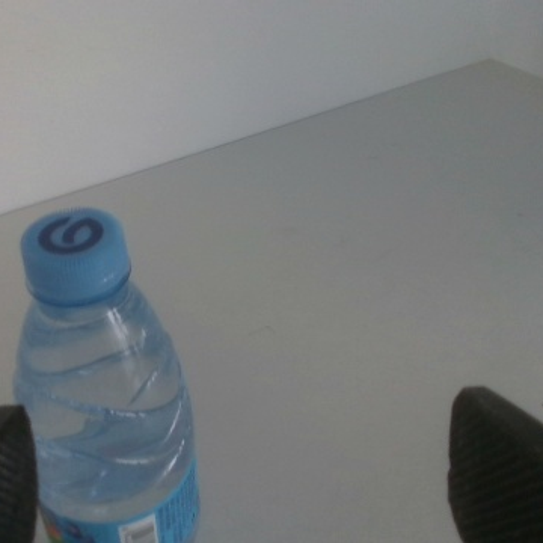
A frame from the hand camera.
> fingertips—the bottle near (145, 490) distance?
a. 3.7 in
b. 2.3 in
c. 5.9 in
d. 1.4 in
c.
